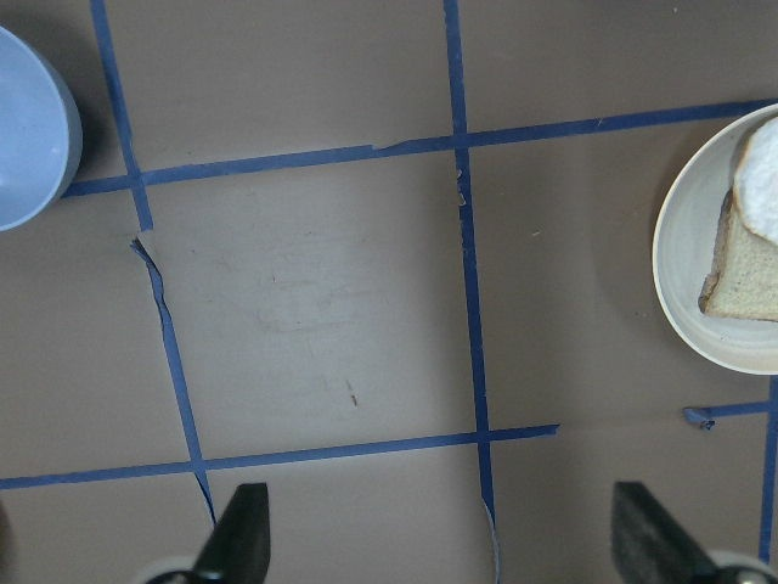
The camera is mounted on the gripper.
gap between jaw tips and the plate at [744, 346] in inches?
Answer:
15.0 in
